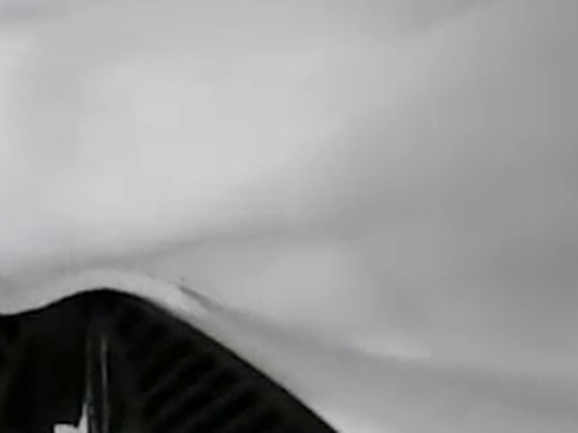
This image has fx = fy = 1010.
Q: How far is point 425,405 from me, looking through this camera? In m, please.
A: 0.121 meters
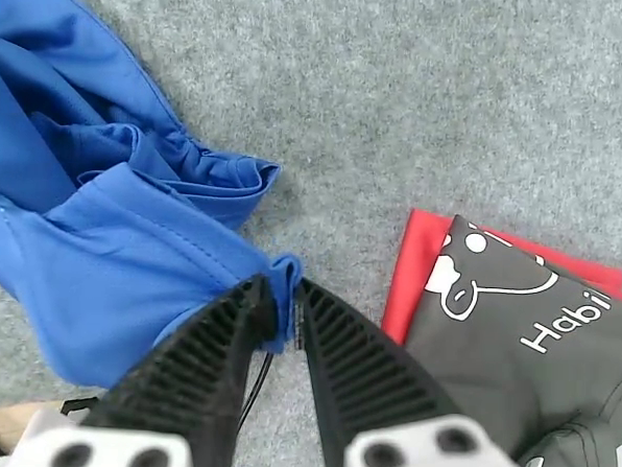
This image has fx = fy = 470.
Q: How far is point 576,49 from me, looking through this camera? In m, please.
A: 0.279 meters
